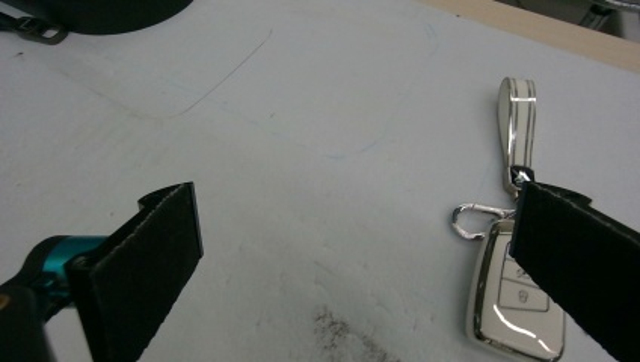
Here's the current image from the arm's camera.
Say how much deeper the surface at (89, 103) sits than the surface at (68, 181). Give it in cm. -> 3.6cm
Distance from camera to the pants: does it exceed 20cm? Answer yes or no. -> I'd need a view that shows the pants, and this one doesn't.
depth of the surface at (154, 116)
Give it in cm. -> 23.4cm
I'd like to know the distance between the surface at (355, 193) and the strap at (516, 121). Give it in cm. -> 11.8cm
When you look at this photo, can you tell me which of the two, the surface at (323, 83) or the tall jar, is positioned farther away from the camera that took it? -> The camera can't see the tall jar from here.
